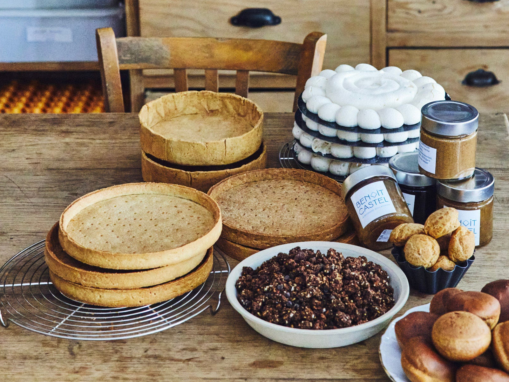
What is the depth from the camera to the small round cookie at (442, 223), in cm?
126.7
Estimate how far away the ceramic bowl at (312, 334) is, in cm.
118.2
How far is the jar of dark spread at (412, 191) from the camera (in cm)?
141.1
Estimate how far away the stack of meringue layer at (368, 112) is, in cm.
157.5
